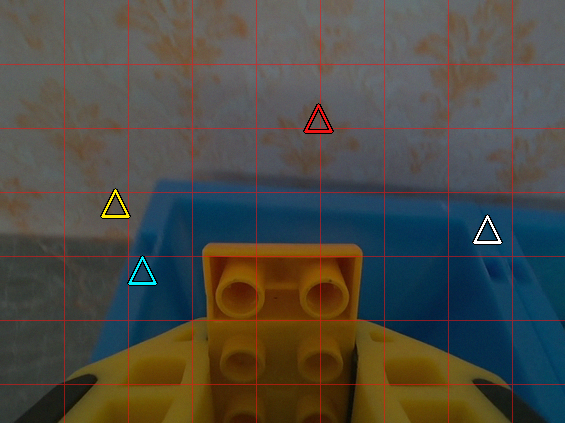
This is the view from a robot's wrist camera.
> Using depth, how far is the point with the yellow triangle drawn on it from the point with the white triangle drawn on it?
About 233 millimetres apart.
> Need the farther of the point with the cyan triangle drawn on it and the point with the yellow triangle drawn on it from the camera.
The point with the yellow triangle drawn on it, by depth.
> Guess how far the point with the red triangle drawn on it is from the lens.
198 millimetres or so.
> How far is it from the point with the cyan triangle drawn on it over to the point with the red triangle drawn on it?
I'd say 126 millimetres.
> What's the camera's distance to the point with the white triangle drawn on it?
It's 155 millimetres away.
